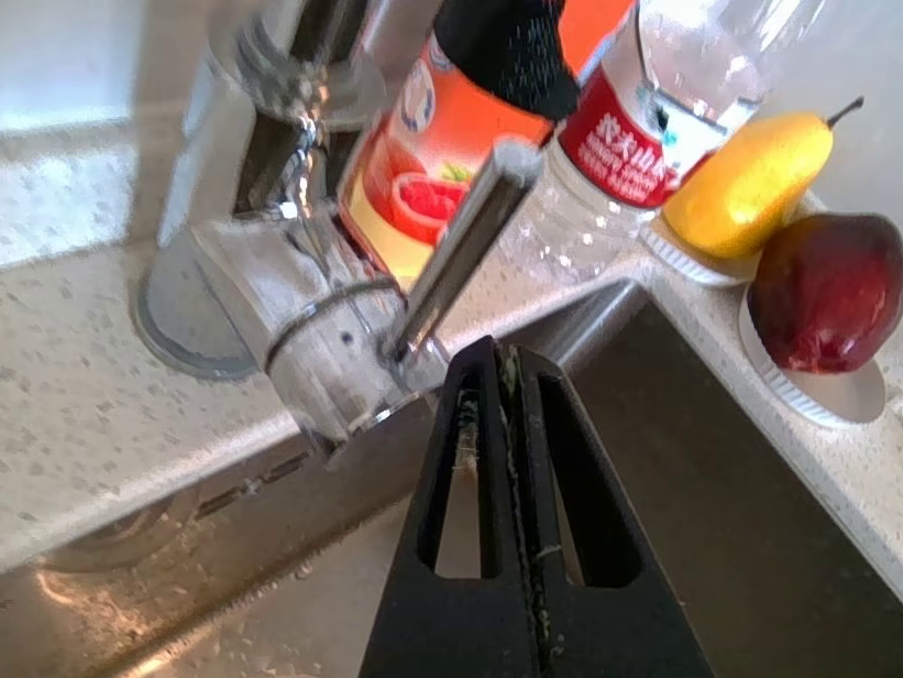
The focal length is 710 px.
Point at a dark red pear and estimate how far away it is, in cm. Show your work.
Position in the image: (826, 292)
Edge pixels: (827, 212), (827, 374)
Apparent size = 374 - 212 = 162 px
Actual size ≈ 8.6 cm
Depth = focal length × actual size / apparent size = 710 × 8.6 / 162 = 37.7 cm
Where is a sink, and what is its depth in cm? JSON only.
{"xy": [722, 571], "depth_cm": 43.3}
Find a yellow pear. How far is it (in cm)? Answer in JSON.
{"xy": [748, 183], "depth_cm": 37.6}
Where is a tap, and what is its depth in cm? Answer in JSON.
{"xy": [314, 318], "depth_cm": 17.9}
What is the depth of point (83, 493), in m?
0.201
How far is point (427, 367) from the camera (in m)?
0.172
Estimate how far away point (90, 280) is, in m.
0.239
